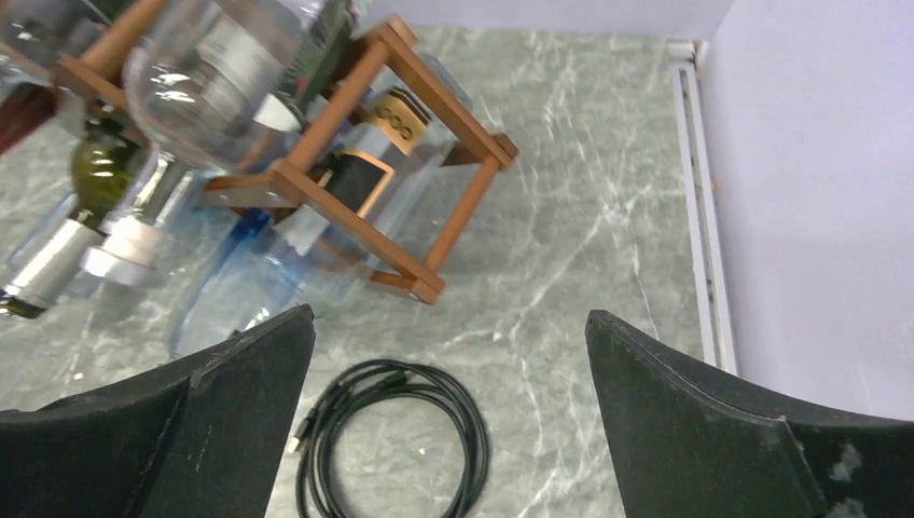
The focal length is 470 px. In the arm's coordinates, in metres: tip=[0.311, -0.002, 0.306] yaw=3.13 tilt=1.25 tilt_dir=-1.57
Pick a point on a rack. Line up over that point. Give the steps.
Rack: at (280, 189)
Spot straight below the gripper: (469, 397)
Error right in the picture ~ -0.094 m
Error up in the picture ~ 0.086 m
Picture right, in the arm's axes = (cos(yaw), sin(yaw)) = (cos(3.13), sin(3.13)) = (-1.000, 0.012)
Picture up, in the arm's axes = (-sin(yaw), cos(yaw)) = (-0.012, -1.000)
Move = error right * picture right + error up * picture up = -0.094 * (-1.000, 0.012) + 0.086 * (-0.012, -1.000) = (0.093, -0.087) m
New position = tip + move = (0.311, -0.002) + (0.093, -0.087) = (0.404, -0.089) m
Distance to move = sqrt(0.093**2 + (-0.087)**2) = 0.127 m
Lined up before moving (within 0.02 m)? 0.127 >= 0.02, so no
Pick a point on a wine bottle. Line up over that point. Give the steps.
Wine bottle: at (106, 151)
Spot straight below the gripper: (469, 397)
Error right in the picture ~ -0.249 m
Error up in the picture ~ 0.148 m
Picture right, in the arm's axes = (cos(yaw), sin(yaw)) = (cos(3.13), sin(3.13)) = (-1.000, 0.012)
Picture up, in the arm's axes = (-sin(yaw), cos(yaw)) = (-0.012, -1.000)
Move = error right * picture right + error up * picture up = -0.249 * (-1.000, 0.012) + 0.148 * (-0.012, -1.000) = (0.247, -0.151) m
New position = tip + move = (0.311, -0.002) + (0.247, -0.151) = (0.558, -0.153) m
Distance to move = sqrt(0.247**2 + (-0.151)**2) = 0.289 m
Lined up before moving (within 0.02 m)? 0.289 >= 0.02, so no
